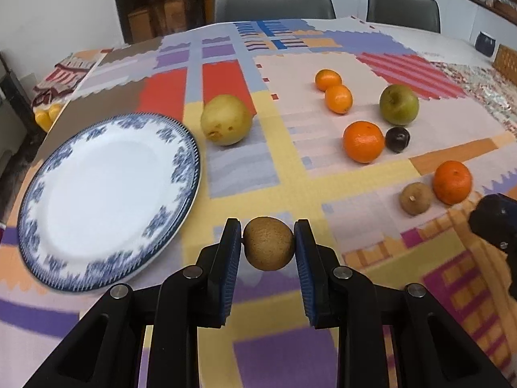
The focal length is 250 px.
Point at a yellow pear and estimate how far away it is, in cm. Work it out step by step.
Pixel: (226, 124)
Edge pixels: (209, 100), (240, 141)
Apparent size = sqrt((240 - 209)^2 + (141 - 100)^2) = 51 px
Actual size: about 4.7 cm
Depth = focal length * actual size / apparent size = 250 * 4.7 / 51 = 23.0 cm
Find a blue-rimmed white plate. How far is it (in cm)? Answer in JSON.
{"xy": [69, 265], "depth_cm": 13.6}
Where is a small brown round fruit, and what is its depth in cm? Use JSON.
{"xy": [268, 244], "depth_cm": 10.6}
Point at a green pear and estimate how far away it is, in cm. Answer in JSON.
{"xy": [398, 105], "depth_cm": 23.7}
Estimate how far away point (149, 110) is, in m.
0.289
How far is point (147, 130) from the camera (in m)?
0.247
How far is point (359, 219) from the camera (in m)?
0.181
